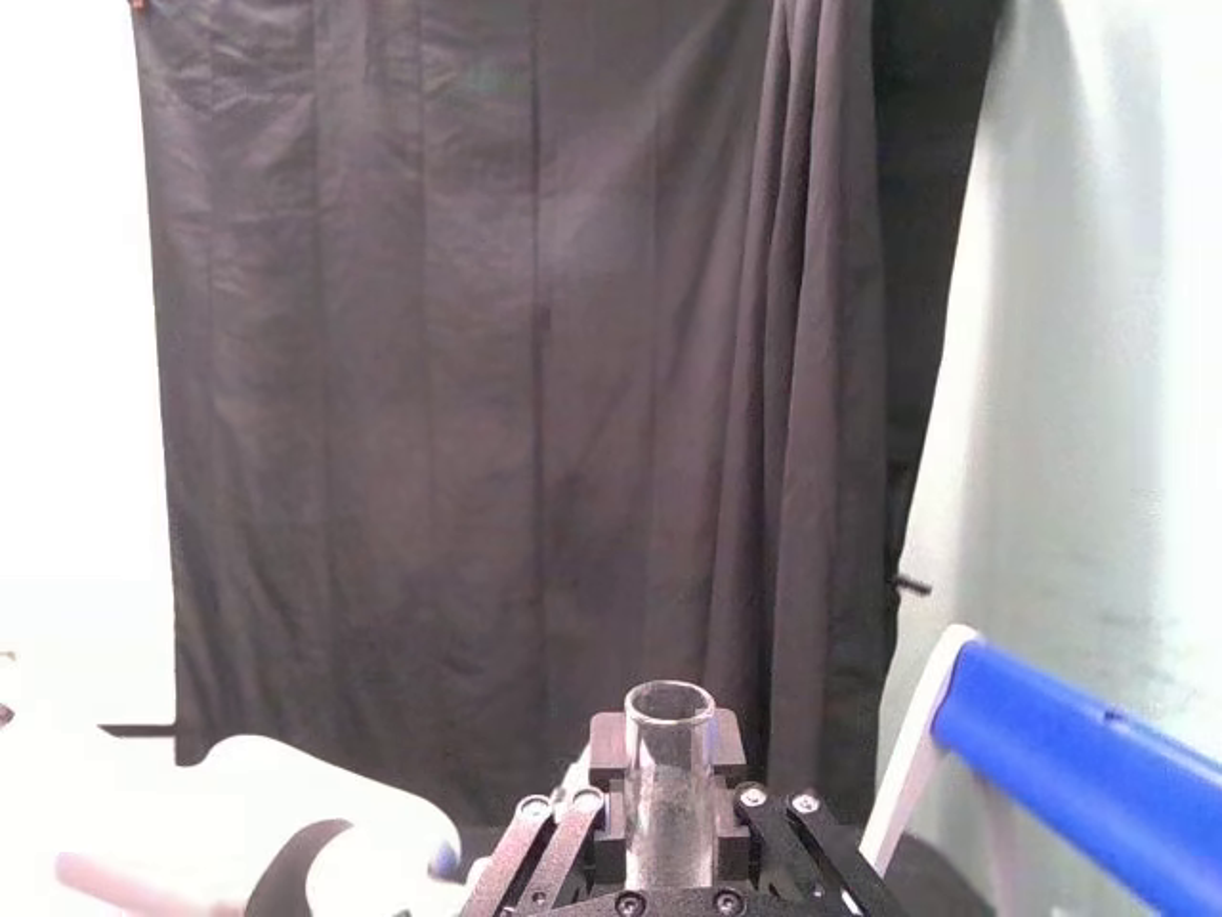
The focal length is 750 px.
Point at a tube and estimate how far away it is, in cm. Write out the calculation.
Pixel: (690, 822)
Opposite edges: (625, 785), (713, 785)
Size in pixels = 713 - 625 = 88 px
Real size ≈ 1.7 cm
Distance from the camera = focal length × real size / size in pixels = 750 × 1.7 / 88 = 14.5 cm
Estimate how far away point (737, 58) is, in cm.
116.2
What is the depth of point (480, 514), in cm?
123.8
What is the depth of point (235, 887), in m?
0.387
